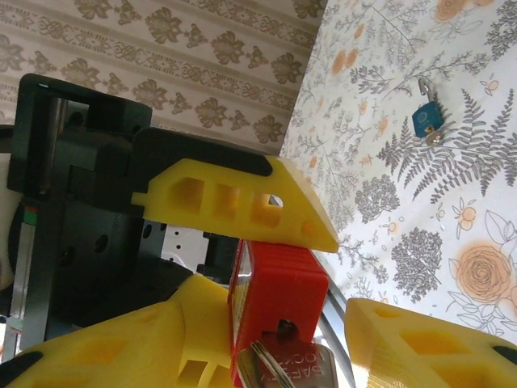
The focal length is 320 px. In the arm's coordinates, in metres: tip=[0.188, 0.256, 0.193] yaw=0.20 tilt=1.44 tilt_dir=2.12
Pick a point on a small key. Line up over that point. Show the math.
Small key: at (295, 363)
Spot straight below the gripper: (264, 314)
Offset right in the picture ≈ 0.012 m
Offset up in the picture ≈ -0.016 m
Picture right, in the arm's axes = (cos(yaw), sin(yaw)) = (cos(0.20), sin(0.20)) = (0.980, 0.199)
Picture up, in the arm's axes = (-sin(yaw), cos(yaw)) = (-0.199, 0.980)
Move = offset right × picture right + offset up × picture up = 0.012 × (0.980, 0.199) + (-0.016) × (-0.199, 0.980) = (0.015, -0.013) m
Target = tip + move = (0.188, 0.256) + (0.015, -0.013) = (0.203, 0.243) m
Length of the move = √(0.015² + (-0.013)²) = 0.01985 m
Lined up before moving (within 0.02 m)? 0.01985 < 0.02, so yes
